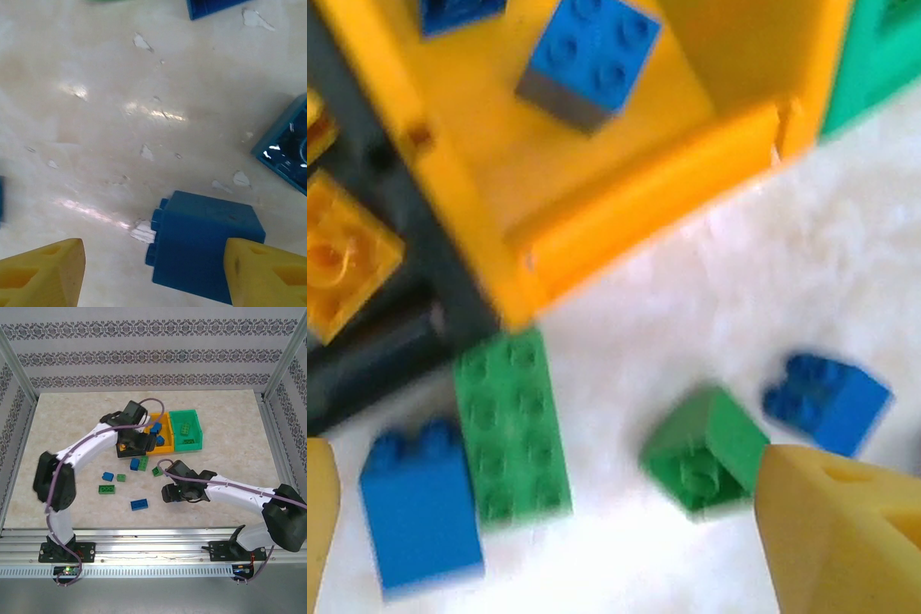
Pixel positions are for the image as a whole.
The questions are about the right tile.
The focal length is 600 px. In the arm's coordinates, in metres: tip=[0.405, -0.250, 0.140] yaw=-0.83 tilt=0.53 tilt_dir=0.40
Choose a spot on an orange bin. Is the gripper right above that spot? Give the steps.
Orange bin: pixel (644, 196)
Where the gripper would land: (486, 374)
Error right in the picture ≈ 0.044 m
Error up in the picture ≈ 0.055 m
Picture right, in the arm's axes = (cos(yaw), sin(yaw)) = (cos(-0.83), sin(-0.83)) = (0.675, -0.738)
Picture up, in the arm's axes = (-sin(yaw), cos(yaw)) = (0.738, 0.675)
Move = error right × picture right + error up × picture up = 0.044 × (0.675, -0.738) + 0.055 × (0.738, 0.675) = (0.070, 0.005) m
Target = tip + move = (0.405, -0.250) + (0.070, 0.005) = (0.475, -0.245) m
Distance to move = √(0.070² + 0.005²) = 0.070 m
Lined up (within 0.02 m)? 0.070 ≥ 0.02, so no
